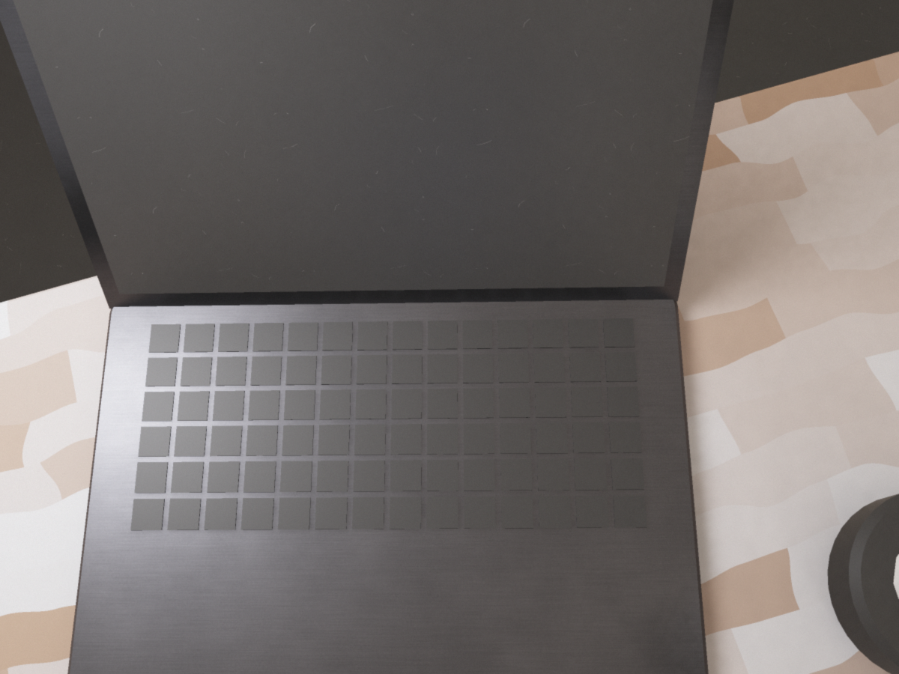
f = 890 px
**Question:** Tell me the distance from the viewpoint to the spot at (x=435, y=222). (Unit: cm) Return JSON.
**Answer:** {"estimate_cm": 45.1}

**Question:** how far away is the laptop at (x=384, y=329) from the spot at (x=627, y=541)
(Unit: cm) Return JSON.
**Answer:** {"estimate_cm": 16.8}

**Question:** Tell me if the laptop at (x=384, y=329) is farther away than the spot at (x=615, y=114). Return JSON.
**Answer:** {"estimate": true}

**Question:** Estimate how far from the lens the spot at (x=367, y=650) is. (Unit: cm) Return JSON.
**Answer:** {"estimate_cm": 43.6}

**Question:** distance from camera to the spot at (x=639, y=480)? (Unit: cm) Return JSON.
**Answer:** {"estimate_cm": 45.5}

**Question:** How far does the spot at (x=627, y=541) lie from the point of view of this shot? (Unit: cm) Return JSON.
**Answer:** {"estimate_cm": 44.7}

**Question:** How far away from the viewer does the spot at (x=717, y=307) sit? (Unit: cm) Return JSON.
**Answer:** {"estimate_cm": 49.5}

